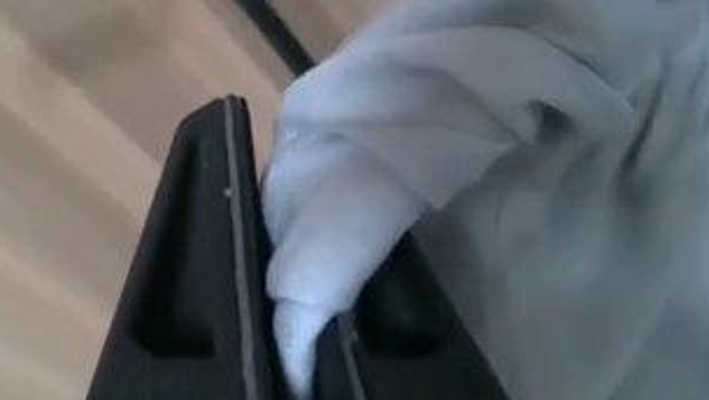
From the camera's viewpoint, the farther of the spot at pixel (75, 308) and the spot at pixel (124, 19) is the spot at pixel (75, 308).
Between the spot at pixel (63, 368) and the spot at pixel (135, 143), the one that comes first in depth is the spot at pixel (135, 143).
From where the picture was taken, the spot at pixel (101, 222) is about 35.1 inches away.
The range from the camera to the spot at pixel (19, 66) is 28.3 inches.
Measured from the camera, the spot at pixel (73, 247) is 35.7 inches away.
